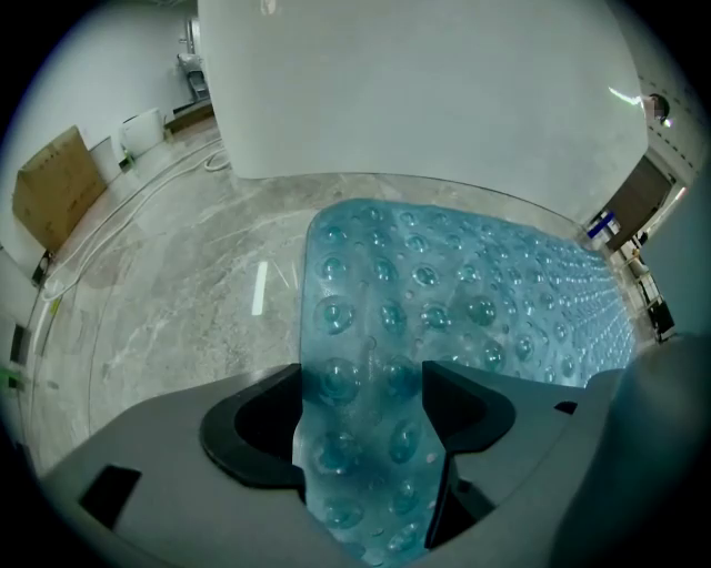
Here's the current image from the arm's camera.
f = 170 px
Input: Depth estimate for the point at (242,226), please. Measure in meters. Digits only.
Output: 0.162
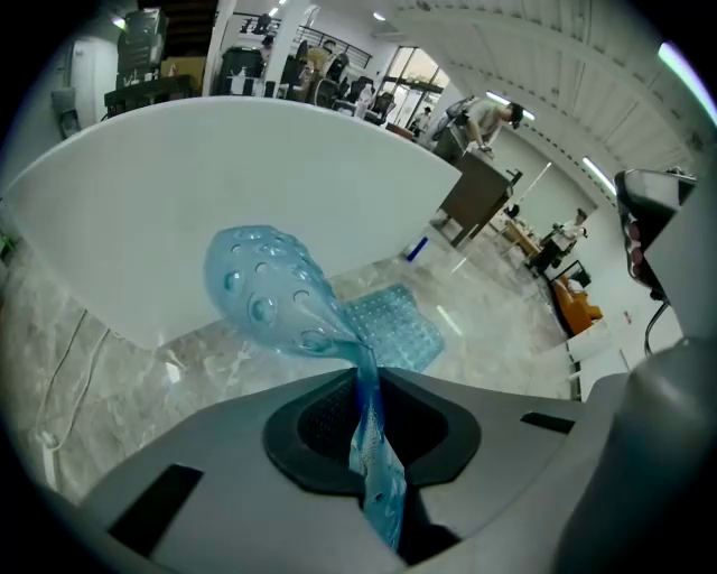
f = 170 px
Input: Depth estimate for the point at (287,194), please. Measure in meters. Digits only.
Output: 0.319
